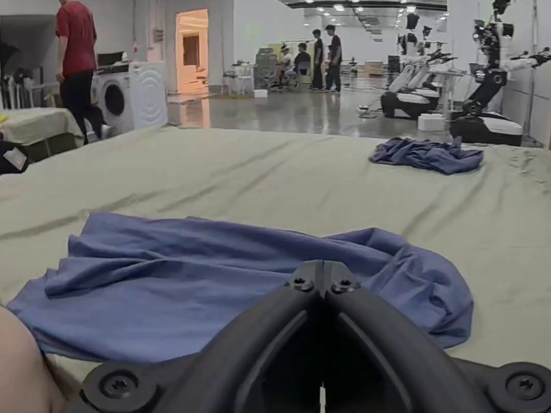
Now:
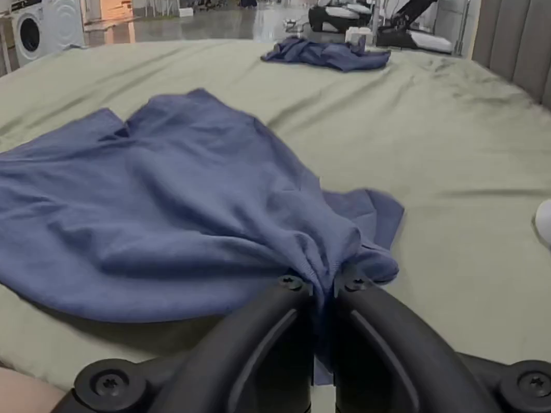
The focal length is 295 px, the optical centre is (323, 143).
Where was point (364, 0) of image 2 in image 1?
[430, 83]
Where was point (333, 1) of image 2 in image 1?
[403, 87]
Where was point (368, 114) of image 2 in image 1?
[481, 219]
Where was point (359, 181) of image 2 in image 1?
[488, 283]
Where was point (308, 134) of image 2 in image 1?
[439, 241]
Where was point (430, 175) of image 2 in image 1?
[540, 273]
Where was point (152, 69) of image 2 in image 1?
[268, 164]
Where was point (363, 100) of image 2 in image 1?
[473, 205]
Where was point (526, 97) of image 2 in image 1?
out of view
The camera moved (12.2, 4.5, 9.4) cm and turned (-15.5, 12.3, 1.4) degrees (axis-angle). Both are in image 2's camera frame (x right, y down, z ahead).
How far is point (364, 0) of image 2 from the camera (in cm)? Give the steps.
Match in image 1: (430, 83)
Lens distortion: too large to triangulate
Depth ≈ 460.2 cm
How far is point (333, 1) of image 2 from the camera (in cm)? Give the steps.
Match in image 1: (403, 87)
Lens distortion: too large to triangulate
Depth ≈ 404.9 cm
